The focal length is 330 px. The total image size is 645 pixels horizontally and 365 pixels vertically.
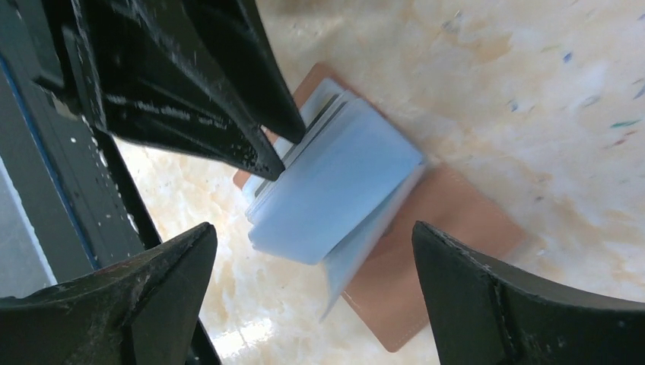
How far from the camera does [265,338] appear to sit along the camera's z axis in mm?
249

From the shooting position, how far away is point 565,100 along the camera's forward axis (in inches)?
6.84

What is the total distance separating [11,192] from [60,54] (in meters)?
0.30

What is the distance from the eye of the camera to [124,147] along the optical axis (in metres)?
0.28

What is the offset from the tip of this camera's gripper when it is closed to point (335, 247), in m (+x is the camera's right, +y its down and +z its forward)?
(0.012, 0.019, 0.061)

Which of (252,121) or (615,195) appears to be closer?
(252,121)

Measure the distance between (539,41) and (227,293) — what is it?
26.4 centimetres

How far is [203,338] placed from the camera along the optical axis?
0.27 metres

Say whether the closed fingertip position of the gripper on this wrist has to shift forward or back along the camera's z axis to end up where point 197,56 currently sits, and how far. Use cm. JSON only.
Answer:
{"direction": "back", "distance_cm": 3.0}

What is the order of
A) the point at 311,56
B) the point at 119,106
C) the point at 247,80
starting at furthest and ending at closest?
the point at 311,56 > the point at 247,80 > the point at 119,106

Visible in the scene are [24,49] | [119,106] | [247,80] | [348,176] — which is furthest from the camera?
[24,49]

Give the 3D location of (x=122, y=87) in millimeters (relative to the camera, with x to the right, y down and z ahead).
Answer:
(-82, -40, 133)

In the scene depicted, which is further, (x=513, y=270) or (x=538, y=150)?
(x=538, y=150)

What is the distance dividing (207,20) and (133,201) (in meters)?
0.20

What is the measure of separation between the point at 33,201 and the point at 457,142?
38.1cm

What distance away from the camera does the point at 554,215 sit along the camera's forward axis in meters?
0.18

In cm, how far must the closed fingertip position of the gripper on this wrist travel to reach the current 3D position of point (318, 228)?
5.3

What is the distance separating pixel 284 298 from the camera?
0.789 ft

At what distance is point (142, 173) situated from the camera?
275mm

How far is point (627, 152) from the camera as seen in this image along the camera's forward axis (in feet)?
0.55

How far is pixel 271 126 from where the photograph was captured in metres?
0.18

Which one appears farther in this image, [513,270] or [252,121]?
[252,121]

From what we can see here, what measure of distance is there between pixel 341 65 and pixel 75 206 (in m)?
0.28

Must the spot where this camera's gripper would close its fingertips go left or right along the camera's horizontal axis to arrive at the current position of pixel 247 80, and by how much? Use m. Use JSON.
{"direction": "left", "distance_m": 0.033}

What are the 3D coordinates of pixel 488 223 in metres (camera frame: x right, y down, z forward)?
(0.097, 0.023, 0.191)

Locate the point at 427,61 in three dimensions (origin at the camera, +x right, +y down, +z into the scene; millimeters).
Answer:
(62, -74, 195)
